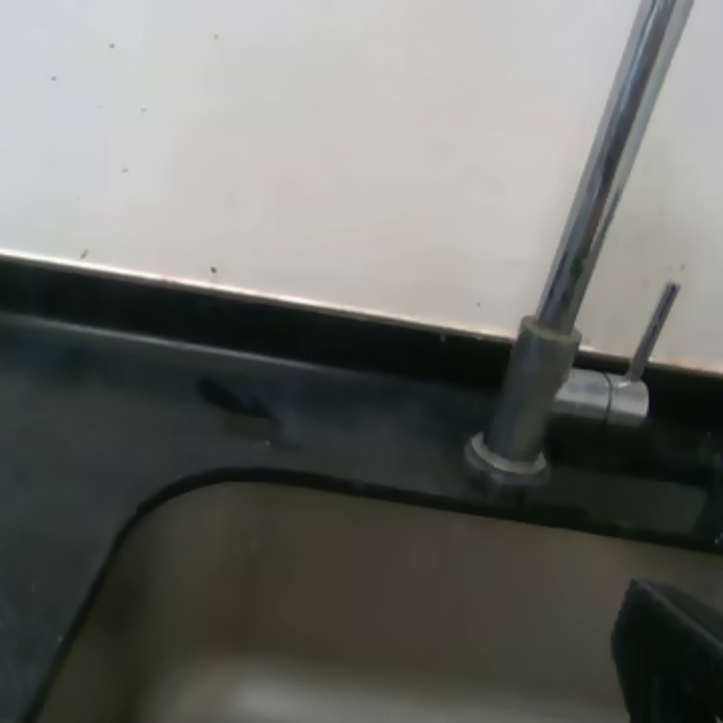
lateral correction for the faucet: Right: 145 mm
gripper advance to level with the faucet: 275 mm
